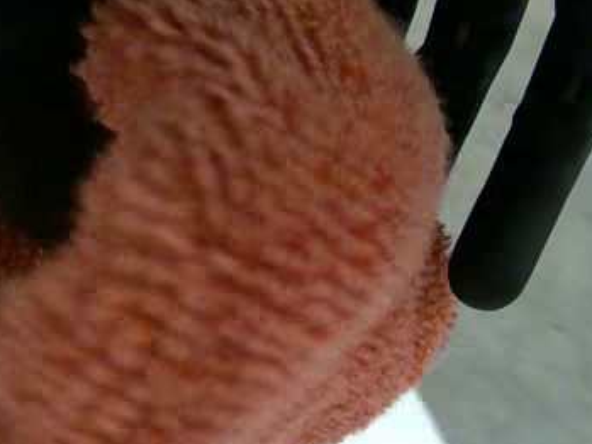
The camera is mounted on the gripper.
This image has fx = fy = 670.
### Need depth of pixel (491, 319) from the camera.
The camera is 53.2cm from pixel (491, 319).

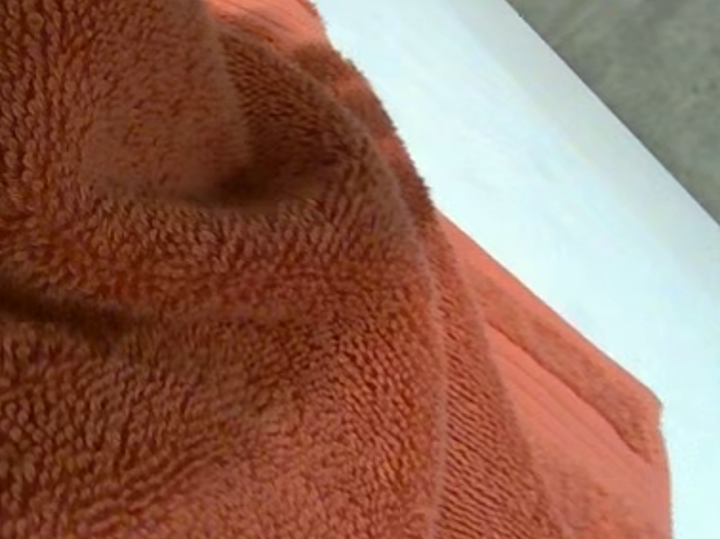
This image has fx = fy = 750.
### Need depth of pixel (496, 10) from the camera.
The camera is 62.4cm from pixel (496, 10).

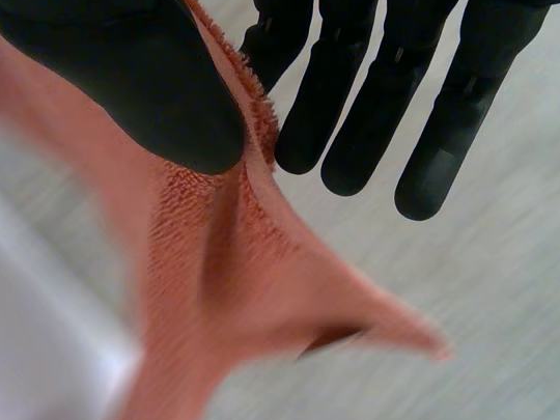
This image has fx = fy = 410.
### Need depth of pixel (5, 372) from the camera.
The camera is 41.7cm from pixel (5, 372).

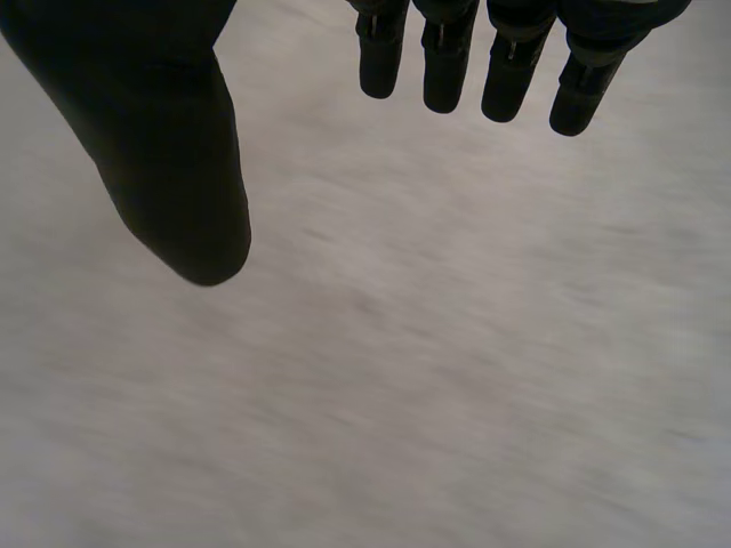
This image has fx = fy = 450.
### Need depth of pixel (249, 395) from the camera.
The camera is 56.0cm from pixel (249, 395).

